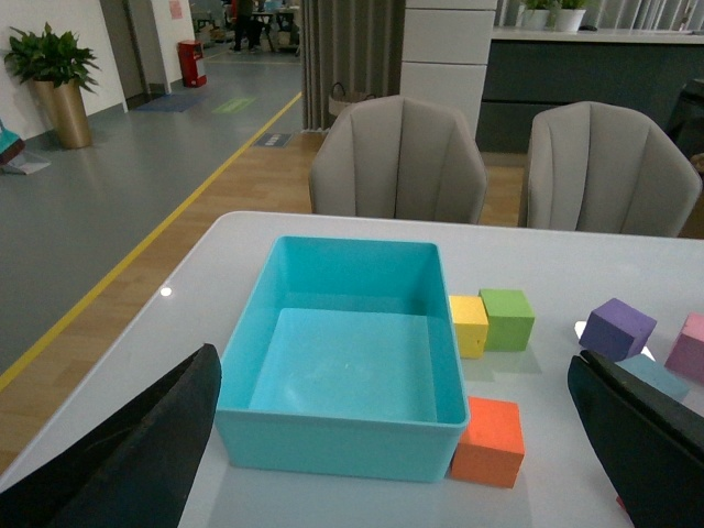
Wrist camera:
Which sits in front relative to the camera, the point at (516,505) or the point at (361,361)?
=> point at (516,505)
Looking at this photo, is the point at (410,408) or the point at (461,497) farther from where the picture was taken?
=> point at (410,408)
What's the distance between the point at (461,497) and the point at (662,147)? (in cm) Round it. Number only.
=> 95
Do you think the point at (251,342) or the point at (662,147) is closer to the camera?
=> point at (251,342)
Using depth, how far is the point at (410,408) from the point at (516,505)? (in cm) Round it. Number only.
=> 15
